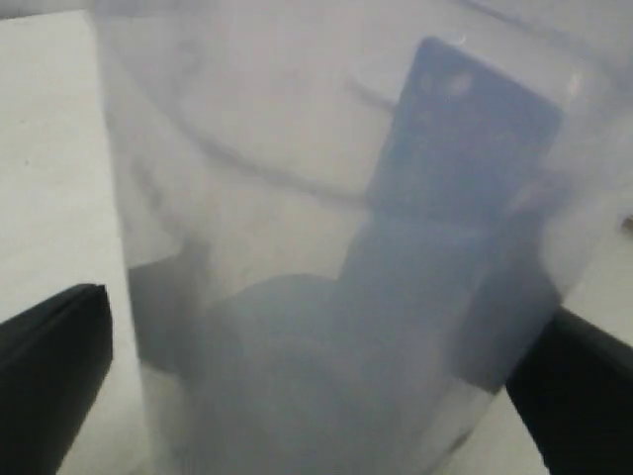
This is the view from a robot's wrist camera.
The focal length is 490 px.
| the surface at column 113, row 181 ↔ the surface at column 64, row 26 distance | 0.218 m |
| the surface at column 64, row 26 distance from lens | 0.392 m |
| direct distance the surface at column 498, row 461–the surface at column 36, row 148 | 0.256 m |
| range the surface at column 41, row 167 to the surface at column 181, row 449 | 0.169 m |
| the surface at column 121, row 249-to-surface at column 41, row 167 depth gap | 0.037 m |
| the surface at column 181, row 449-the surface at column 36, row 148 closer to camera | the surface at column 181, row 449 |
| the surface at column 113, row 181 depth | 0.249 m |
